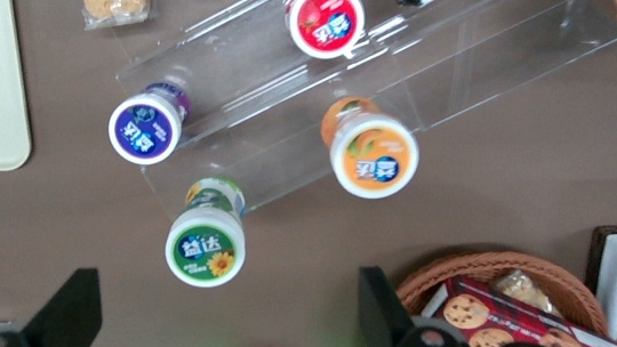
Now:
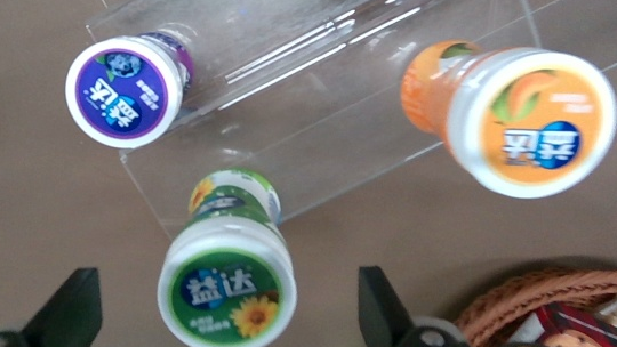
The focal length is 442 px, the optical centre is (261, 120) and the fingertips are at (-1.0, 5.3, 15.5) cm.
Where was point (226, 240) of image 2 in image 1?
[204, 220]
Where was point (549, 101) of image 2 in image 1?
[378, 145]
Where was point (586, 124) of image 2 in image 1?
[401, 158]
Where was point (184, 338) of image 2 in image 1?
[180, 276]
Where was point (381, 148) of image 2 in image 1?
[310, 164]
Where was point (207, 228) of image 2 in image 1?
[194, 213]
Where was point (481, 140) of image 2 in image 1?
[344, 166]
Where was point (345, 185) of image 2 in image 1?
[288, 188]
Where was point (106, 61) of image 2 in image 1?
[134, 111]
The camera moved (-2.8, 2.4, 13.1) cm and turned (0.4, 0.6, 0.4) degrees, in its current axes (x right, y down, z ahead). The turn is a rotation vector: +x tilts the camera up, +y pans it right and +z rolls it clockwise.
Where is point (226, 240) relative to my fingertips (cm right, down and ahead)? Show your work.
Same point in image 1: (204, 220)
Lens distortion: small
Without the rotation = (204, 220) rotated by (-0.4, -0.6, -0.4) degrees = (200, 224)
Disparity in x = 200 - 226 = -26 px
Pixels from centre = 200 - 261 = -61 px
Depth = (focal length * move right - pixels from centre * move ahead) / disparity = (442 * (-2.8) - (-61) * 13.1) / (-26) = (-1237.6 - (-799.1)) / (-26) = -438.5 / (-26) = 16.9 cm
Right of the camera = (x - centre x) * depth / focal length = (226 - 261) * 16.9 / 442 = -1.3 cm
Down from the camera = (y - centre y) * depth / focal length = (240 - 120) * 16.9 / 442 = 4.6 cm
From the fingertips = (right, down, depth) - fingertips = (-1.3, 4.6, 16.9) - (-1.0, 5.3, 15.5) = (-0.3, -0.7, 1.4) cm
Between the fingers? no
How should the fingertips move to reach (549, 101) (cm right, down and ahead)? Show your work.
Same point in image 1: (378, 145)
Lens distortion: small
Without the rotation = (378, 145) rotated by (-0.4, -0.6, -0.4) degrees = (373, 147)
Disparity in x = 373 - 549 = -176 px
Pixels from centre = 373 - 261 = 112 px
Depth = (focal length * move right - pixels from centre * move ahead) / disparity = (442 * (-2.8) - 112 * 13.1) / (-176) = (-1237.6 - 1467.2) / (-176) = -2704.8 / (-176) = 15.4 cm
Right of the camera ≈ 10.2 cm
Down from the camera ≈ -0.7 cm
From the fingertips = (right, down, depth) - fingertips = (10.2, -0.7, 15.4) - (-1.0, 5.3, 15.5) = (11.2, -6.0, -0.1) cm
Between the fingers? no
